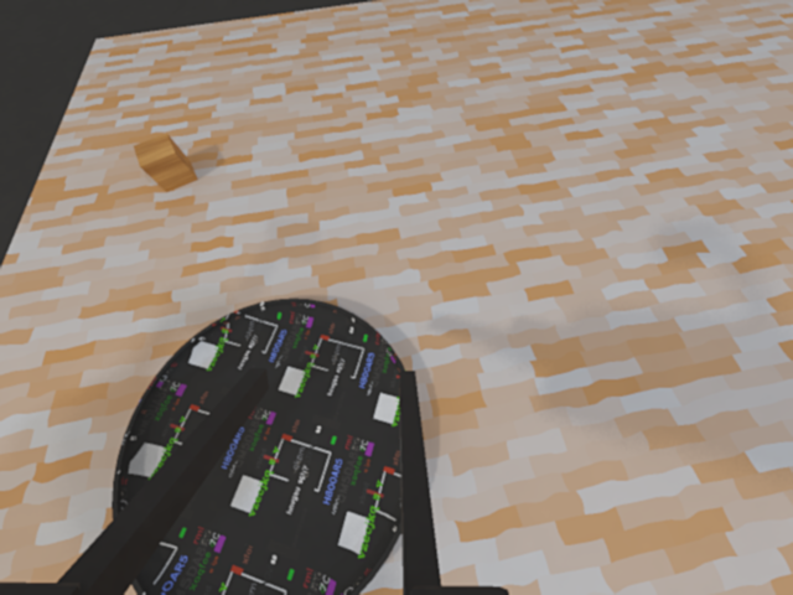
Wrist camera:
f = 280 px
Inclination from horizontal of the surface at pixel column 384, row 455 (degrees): 0 deg
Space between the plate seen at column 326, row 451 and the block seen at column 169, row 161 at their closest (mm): 167 millimetres
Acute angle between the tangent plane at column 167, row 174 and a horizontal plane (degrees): 90 deg
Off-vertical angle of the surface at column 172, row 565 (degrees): 67 deg
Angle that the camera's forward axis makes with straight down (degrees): 23 deg
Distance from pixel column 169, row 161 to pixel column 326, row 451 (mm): 288 millimetres
